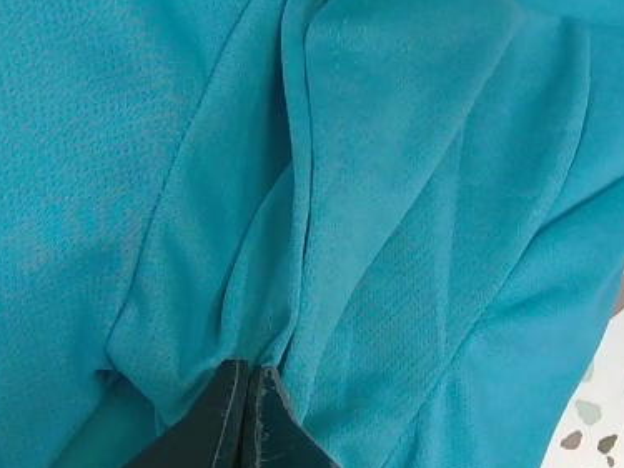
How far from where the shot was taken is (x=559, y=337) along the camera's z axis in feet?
0.641

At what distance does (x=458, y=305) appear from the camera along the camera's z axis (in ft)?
0.588

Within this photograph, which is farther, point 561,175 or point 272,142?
point 561,175

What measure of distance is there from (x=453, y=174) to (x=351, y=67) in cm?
4.6

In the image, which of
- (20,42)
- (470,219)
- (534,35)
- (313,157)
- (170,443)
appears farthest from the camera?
(534,35)

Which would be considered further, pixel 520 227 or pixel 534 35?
pixel 534 35

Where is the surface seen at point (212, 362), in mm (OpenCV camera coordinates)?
(-22, 28, 141)

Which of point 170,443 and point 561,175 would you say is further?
point 561,175

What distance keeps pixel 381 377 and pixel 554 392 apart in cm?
6.8

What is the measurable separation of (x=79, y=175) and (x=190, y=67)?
0.121 feet

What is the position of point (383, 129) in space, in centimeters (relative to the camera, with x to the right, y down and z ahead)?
(1.8, -2.7, 17.1)

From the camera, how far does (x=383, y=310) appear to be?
0.170 meters

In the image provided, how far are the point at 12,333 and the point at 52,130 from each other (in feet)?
0.147

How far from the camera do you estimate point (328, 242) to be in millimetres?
156

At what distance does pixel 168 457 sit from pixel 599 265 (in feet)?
0.520

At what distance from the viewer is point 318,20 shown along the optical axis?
0.538ft

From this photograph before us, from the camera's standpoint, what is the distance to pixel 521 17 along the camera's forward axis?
8.13 inches

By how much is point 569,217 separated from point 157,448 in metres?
0.154

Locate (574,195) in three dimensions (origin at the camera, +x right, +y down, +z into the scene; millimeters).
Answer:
(81, -12, 205)

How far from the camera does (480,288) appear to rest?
0.182m

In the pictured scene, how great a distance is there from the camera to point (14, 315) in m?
0.137

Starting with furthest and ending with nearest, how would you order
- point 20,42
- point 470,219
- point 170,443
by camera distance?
1. point 470,219
2. point 20,42
3. point 170,443

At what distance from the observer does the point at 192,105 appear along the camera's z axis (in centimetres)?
15.3
